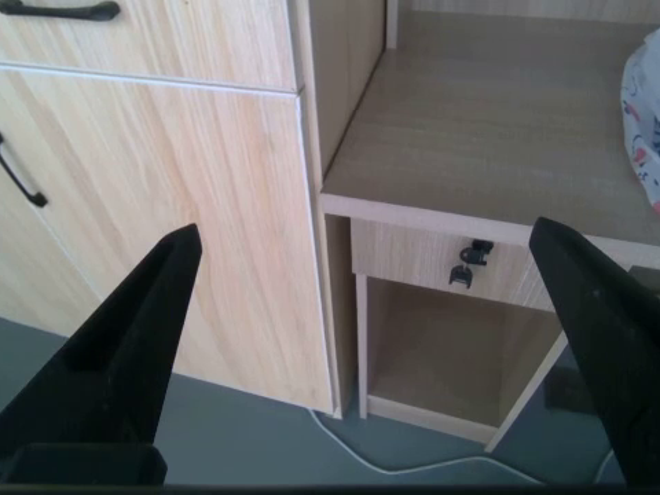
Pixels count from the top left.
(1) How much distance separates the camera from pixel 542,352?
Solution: 64 centimetres.
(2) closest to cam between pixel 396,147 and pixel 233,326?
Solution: Pixel 396,147.
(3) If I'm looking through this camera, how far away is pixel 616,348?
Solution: 9 centimetres.
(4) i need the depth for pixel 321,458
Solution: 91 centimetres.
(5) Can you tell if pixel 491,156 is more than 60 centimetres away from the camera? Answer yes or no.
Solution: No.
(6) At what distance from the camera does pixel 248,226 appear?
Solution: 53 centimetres.
